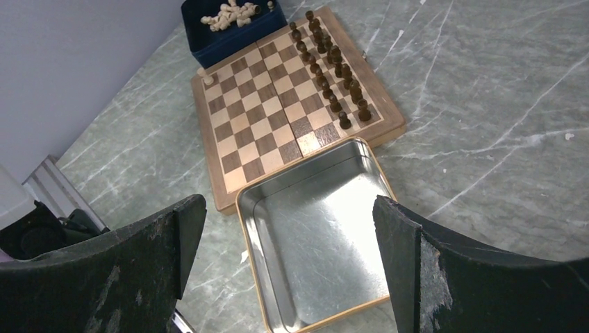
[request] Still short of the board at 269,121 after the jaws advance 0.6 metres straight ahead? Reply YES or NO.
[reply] NO
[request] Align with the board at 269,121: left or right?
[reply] left
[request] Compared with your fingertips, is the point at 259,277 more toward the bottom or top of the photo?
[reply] bottom
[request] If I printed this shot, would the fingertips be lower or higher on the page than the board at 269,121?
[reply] lower
